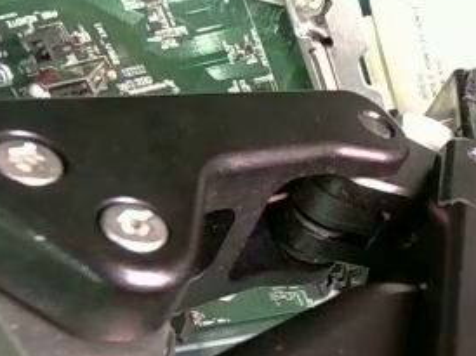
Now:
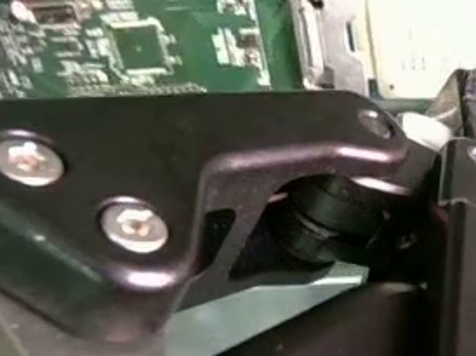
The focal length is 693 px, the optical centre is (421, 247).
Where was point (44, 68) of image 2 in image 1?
hidden
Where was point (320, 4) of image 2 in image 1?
[330, 41]
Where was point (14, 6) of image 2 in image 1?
[34, 88]
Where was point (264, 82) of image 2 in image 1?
hidden
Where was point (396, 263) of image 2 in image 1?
on the gripper
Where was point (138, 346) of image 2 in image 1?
on the gripper
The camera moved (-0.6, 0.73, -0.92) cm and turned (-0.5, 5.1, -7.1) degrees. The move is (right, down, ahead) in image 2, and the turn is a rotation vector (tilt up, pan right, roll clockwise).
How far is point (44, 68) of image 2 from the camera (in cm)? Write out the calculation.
Match in image 1: hidden, so can't triangulate
Estimated depth ≈ 21.9 cm
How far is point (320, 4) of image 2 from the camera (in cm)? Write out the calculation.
Match in image 1: (330, 41)
Lens distortion: small
With the camera's turn undone = (330, 41) rotated by (0.5, -5.1, 7.1) degrees = (293, 18)
Parallax in x = 293 - 320 = -27 px
Pixels from centre = 293 - 421 = -128 px
Depth = (focal length * move right - pixels from centre * move ahead) / parallax = (693 * (-0.6) - (-128) * (-0.92)) / (-27) = (-415.8 - 117.76) / (-27) = -533.56 / (-27) = 19.8 cm
